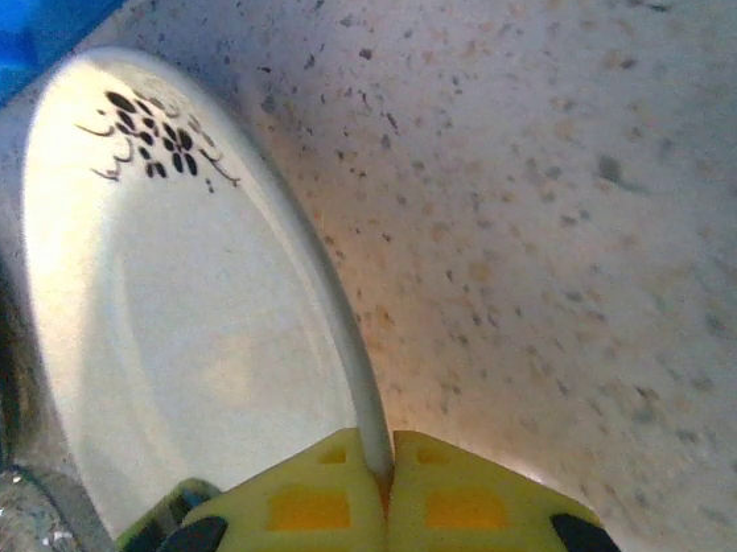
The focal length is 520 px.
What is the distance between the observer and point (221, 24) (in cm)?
11.5

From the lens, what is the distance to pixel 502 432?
95 mm

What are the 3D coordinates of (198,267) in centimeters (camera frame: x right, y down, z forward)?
(-4.3, -0.2, 13.3)

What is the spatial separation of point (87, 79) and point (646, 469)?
13.9 cm

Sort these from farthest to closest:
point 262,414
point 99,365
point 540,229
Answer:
point 99,365
point 262,414
point 540,229

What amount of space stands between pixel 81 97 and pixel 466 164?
0.319 ft

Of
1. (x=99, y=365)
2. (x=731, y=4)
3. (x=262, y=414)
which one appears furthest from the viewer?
(x=99, y=365)

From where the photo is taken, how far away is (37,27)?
0.431 feet

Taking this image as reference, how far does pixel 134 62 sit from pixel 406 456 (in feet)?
0.315

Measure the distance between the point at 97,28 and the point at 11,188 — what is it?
93mm

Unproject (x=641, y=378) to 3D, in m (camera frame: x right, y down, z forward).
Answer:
(0.042, 0.016, 0.079)

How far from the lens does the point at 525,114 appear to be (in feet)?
0.263

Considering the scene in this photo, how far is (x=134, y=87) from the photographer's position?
0.378 ft

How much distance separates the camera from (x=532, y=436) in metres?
0.092

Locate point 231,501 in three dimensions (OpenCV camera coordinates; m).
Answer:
(-0.018, 0.029, 0.067)

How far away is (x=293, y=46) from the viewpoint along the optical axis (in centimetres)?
10.4

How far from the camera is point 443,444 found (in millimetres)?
84

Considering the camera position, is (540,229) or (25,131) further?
(25,131)

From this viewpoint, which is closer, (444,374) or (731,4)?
(731,4)

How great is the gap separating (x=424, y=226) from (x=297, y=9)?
5.0 centimetres

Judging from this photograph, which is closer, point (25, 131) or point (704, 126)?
point (704, 126)

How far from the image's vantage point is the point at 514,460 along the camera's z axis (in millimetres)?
95

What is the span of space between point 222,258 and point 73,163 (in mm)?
56
